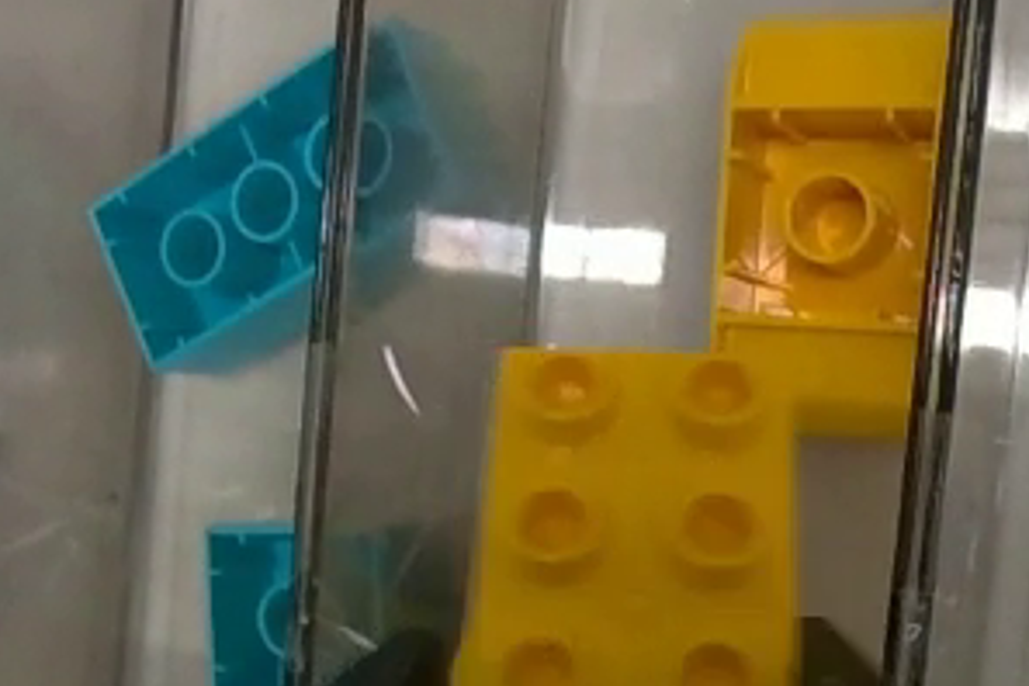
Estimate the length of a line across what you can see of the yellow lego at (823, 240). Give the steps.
Actual span ≈ 5.7 cm
Endpoints: (808, 430), (842, 23)
Apparent span = √((842 − 808)² + (430 − 23)²) = 408 px
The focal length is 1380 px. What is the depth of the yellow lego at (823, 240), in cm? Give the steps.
Distance from the camera = focal length × actual span ÷ apparent span = 1380 × 5.7 ÷ 408 = 19.3 cm
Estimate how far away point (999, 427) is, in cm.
20.5
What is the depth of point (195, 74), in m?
0.26
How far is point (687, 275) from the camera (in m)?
0.22
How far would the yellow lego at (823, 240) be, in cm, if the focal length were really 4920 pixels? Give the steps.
Distance from the camera = focal length × actual span ÷ apparent span = 4920 × 5.7 ÷ 408 = 68.7 cm
